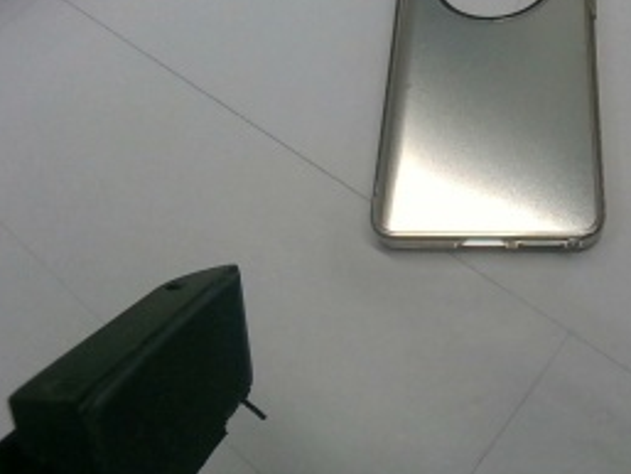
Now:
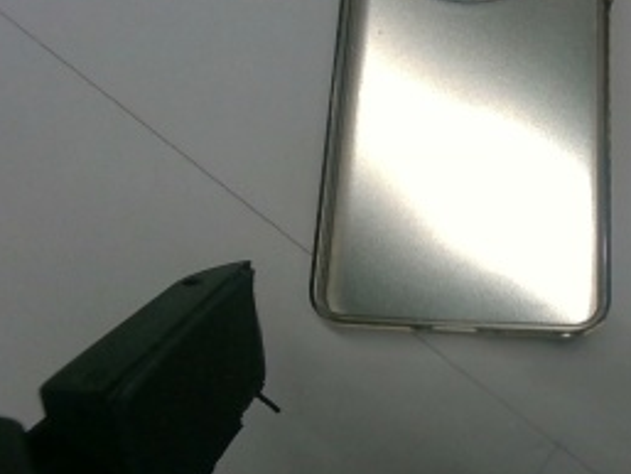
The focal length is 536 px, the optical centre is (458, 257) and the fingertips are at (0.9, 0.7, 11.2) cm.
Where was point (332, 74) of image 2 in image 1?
[387, 78]
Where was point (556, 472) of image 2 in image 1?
[568, 354]
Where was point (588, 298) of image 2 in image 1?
[590, 215]
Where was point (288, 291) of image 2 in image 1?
[348, 226]
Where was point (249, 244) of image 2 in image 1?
[316, 194]
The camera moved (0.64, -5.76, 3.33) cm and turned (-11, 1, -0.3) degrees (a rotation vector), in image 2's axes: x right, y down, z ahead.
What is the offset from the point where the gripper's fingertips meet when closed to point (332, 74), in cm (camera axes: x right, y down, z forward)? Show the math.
In image 1: (387, 78)
Lens distortion: small
With the camera's turn undone = (387, 78) rotated by (11, -1, 0.3) degrees = (372, -47)
Parallax in y = -47 − 74 = -121 px
Pixels from centre = -47 − 257 = -304 px
Depth = (focal length × move down − pixels from centre × move ahead) ÷ parallax = (536 × (-5.76) − (-304) × 3.33) ÷ (-121) = (-3087.36 − (-1012.32)) ÷ (-121) = -2075.04 ÷ (-121) = 17.1 cm
Right of the camera = (x − centre x) × depth ÷ focal length = (332 − 458) × 17.1 ÷ 536 = -4.0 cm
Down from the camera = (y − centre y) × depth ÷ focal length = (74 − 257) × 17.1 ÷ 536 = -5.8 cm
Offset = (right, down, depth) − fingertips = (-4.0, -5.8, 17.1) − (0.9, 0.7, 11.2) = (-4.9, -6.5, 5.9) cm
Between the fingers? no
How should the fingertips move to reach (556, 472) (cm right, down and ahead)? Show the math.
In image 1: (568, 354)
Lens distortion: small
With the camera's turn undone = (568, 354) rotated by (11, -1, 0.3) degrees = (556, 250)
Parallax in y = 250 − 472 = -222 px
Pixels from centre = 250 − 257 = -7 px
Depth = (focal length × move down − pixels from centre × move ahead) ÷ parallax = (536 × (-5.76) − (-7) × 3.33) ÷ (-222) = (-3087.36 − (-23.31)) ÷ (-222) = -3064.05 ÷ (-222) = 13.8 cm
Right of the camera = (x − centre x) × depth ÷ focal length = (556 − 458) × 13.8 ÷ 536 = 2.5 cm
Down from the camera = (y − centre y) × depth ÷ focal length = (472 − 257) × 13.8 ÷ 536 = 5.5 cm
Offset = (right, down, depth) − fingertips = (2.5, 5.5, 13.8) − (0.9, 0.7, 11.2) = (1.6, 4.8, 2.6) cm
Between the fingers? no
